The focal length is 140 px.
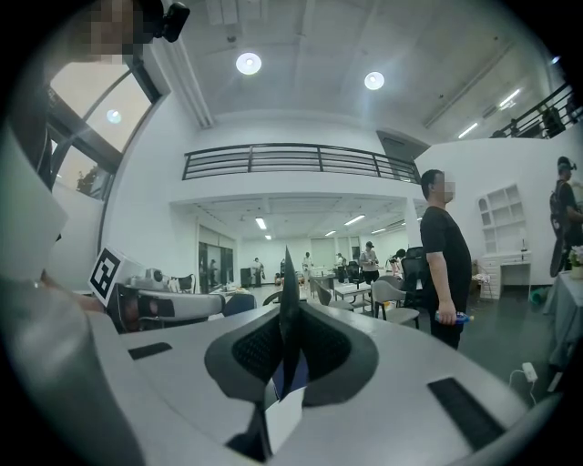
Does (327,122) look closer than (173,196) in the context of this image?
No

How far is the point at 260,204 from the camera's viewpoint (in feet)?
12.235

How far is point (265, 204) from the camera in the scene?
3.570 meters

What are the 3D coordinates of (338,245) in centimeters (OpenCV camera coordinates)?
(232.8, 42.2, 693.3)

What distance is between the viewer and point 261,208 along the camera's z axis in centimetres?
408.8

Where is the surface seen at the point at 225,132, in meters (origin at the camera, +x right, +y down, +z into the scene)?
(-1.940, -3.003, 3.169)

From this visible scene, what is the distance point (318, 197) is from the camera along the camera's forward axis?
138.40 inches

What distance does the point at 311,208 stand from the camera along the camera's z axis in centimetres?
432.4

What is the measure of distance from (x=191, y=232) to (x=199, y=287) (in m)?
1.933

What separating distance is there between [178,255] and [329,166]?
166.30 inches

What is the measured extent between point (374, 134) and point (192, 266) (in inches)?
281.76

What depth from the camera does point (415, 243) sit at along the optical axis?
9.244ft

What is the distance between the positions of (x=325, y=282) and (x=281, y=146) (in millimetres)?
4834

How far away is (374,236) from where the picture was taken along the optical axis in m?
7.136

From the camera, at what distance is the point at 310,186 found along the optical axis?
2.732 meters

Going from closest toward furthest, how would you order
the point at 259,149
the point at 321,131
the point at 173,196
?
the point at 173,196, the point at 259,149, the point at 321,131

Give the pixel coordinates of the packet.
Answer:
(289,282)

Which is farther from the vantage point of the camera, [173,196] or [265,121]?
[265,121]
